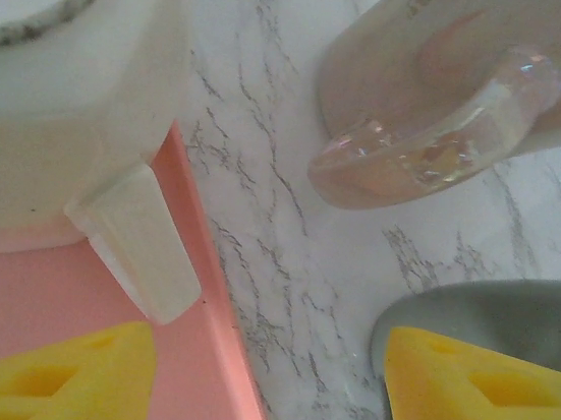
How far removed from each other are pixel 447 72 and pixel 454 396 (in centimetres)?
10.1

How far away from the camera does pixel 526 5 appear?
0.353 ft

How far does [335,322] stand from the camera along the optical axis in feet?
0.633

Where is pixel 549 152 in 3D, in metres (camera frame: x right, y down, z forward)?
(0.194, -0.042, 0.293)

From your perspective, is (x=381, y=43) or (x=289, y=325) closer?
(x=381, y=43)

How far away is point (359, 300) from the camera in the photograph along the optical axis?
20.1cm

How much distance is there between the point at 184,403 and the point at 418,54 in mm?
155

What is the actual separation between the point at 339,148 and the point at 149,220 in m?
0.103

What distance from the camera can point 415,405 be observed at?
7.6 cm

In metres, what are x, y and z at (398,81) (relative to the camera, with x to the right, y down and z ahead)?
(0.043, -0.047, 0.148)

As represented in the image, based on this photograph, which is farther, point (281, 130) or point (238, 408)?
point (281, 130)

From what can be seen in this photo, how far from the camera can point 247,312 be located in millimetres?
173

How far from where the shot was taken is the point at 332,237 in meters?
0.197

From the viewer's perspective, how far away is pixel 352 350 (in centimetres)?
19.6

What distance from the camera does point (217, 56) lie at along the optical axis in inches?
7.05

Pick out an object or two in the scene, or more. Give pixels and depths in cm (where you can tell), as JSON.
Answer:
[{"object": "white mug", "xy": [44, 130]}, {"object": "pink tray", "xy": [3, 303], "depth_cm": 12.9}]

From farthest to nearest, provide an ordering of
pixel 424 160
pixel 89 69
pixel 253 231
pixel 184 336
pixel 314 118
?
pixel 314 118
pixel 253 231
pixel 184 336
pixel 424 160
pixel 89 69
